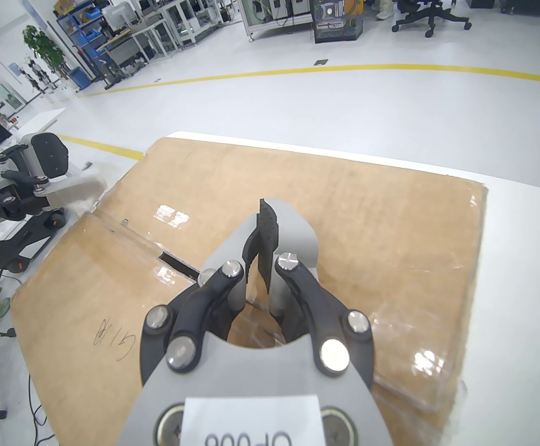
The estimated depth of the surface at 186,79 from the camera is 9 feet.
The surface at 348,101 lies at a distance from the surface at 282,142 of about 2 feet.
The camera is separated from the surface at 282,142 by 5 feet.
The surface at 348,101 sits 5 feet from the camera.
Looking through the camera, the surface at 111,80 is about 13 feet away.
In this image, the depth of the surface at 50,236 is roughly 5 feet.
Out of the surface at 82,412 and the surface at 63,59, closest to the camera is the surface at 82,412.
